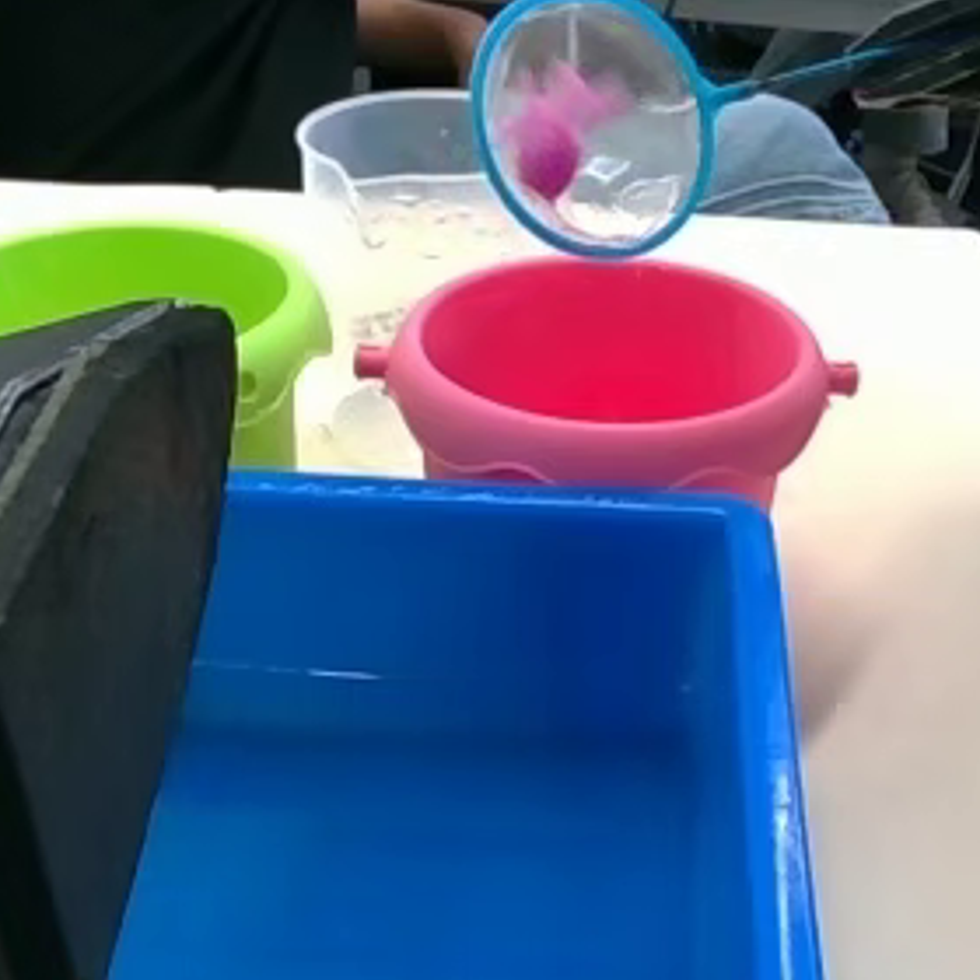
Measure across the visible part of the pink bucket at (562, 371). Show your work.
Actual span ≈ 12.9 cm
Edges: (358, 354), (836, 395)
Span in the image = √((836 - 358)² + (395 - 354)²) = 480 px
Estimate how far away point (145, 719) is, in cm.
7.7
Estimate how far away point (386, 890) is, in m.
0.293
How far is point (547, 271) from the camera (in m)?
0.408
